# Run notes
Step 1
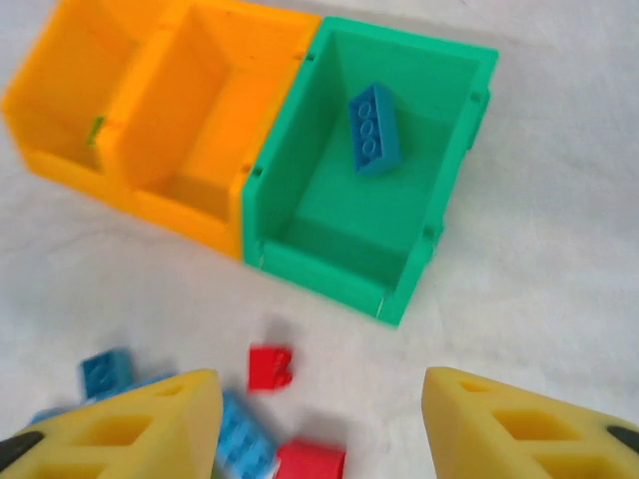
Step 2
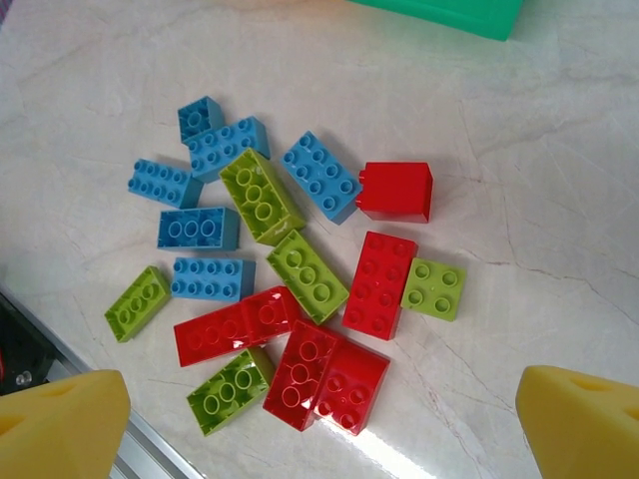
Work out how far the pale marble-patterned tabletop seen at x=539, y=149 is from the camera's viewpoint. 9.5 inches.
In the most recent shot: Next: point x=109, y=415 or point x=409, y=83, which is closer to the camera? Point x=109, y=415.
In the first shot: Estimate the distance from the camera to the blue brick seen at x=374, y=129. 11.5 inches.
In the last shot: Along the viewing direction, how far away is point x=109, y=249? 14.5 inches.
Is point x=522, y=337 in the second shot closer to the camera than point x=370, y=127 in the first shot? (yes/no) Yes.
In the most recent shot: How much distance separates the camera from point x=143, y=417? 12.7 inches.
